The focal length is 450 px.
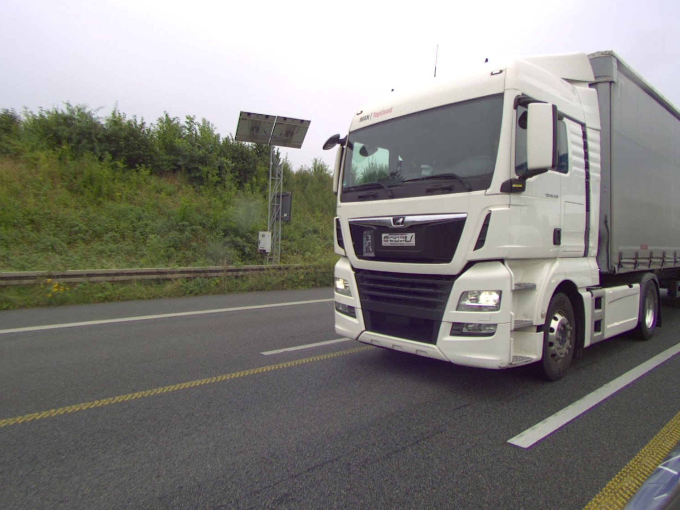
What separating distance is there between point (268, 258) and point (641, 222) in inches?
497

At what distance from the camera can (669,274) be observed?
9332 mm

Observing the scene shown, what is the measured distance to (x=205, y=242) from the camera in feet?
59.7

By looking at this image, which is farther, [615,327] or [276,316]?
[276,316]

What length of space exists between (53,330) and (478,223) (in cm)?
684

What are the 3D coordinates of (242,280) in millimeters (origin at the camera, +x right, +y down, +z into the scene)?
(-3144, 793, 14339)

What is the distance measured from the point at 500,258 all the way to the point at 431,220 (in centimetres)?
82

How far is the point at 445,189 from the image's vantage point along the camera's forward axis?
4772 millimetres

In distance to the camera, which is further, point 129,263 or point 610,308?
point 129,263

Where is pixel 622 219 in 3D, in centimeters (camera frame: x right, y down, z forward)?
(392, -48, 653)

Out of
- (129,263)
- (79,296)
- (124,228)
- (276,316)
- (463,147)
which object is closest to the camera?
(463,147)

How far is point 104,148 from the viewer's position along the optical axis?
19.5m

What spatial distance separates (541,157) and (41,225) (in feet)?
53.0

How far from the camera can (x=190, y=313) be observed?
362 inches

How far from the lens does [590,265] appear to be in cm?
570

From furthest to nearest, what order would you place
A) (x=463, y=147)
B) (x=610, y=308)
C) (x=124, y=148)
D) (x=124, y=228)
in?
1. (x=124, y=148)
2. (x=124, y=228)
3. (x=463, y=147)
4. (x=610, y=308)

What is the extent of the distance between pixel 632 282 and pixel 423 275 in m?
4.40

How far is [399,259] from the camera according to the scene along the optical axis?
5.35 metres

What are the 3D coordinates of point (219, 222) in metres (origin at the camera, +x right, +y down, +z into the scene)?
(-5.16, -1.33, 18.91)

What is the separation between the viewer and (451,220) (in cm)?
472

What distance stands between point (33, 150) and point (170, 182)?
5804 mm

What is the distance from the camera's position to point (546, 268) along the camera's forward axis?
5.04 metres

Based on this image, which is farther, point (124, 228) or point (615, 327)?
point (124, 228)
